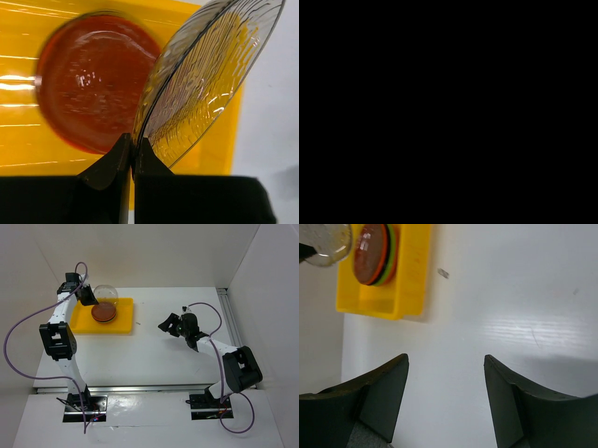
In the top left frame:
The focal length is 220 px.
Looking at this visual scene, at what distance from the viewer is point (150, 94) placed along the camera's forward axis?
0.373 ft

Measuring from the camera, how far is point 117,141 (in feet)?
0.419

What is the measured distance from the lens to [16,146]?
0.833 feet

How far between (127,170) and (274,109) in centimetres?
40.3

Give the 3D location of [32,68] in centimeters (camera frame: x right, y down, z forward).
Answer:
(-13.3, -5.0, 24.6)

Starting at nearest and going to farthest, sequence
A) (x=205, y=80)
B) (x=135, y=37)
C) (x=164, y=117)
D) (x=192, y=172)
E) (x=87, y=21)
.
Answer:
(x=164, y=117) < (x=205, y=80) < (x=87, y=21) < (x=135, y=37) < (x=192, y=172)

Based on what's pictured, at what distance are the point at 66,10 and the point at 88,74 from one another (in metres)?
0.085

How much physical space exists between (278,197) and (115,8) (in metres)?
0.500

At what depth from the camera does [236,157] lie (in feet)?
1.318

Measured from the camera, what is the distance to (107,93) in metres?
0.233

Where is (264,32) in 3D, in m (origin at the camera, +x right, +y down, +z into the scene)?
(0.100, -0.069, 0.192)

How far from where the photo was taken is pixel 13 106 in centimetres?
24.6

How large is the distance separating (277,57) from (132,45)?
0.292m

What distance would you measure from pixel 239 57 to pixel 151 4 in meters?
0.104

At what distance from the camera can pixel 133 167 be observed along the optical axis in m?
0.112

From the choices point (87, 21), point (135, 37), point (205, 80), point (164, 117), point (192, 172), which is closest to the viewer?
point (164, 117)

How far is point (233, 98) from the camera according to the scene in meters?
0.305

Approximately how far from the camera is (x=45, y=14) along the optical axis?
24.0 cm

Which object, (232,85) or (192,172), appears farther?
(192,172)

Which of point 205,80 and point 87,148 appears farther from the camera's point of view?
point 87,148

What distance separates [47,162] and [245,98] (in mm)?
327

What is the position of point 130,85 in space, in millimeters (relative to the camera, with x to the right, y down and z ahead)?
(-21, -29, 243)

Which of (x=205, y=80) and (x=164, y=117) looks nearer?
(x=164, y=117)
